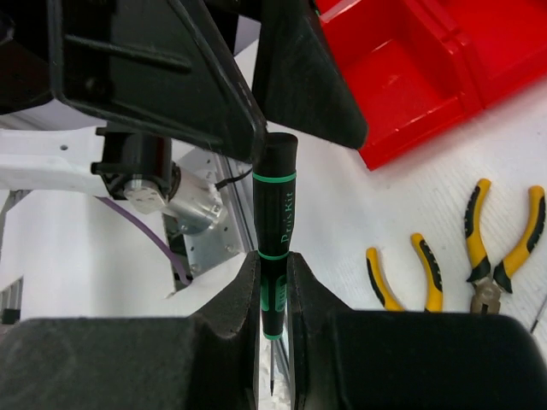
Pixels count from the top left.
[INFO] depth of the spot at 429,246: 32.5 cm
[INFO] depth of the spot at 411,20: 34.6 cm
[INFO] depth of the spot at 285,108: 16.1 cm
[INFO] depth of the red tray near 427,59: 35.5 cm
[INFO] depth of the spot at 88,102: 12.0 cm
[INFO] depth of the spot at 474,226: 29.8 cm
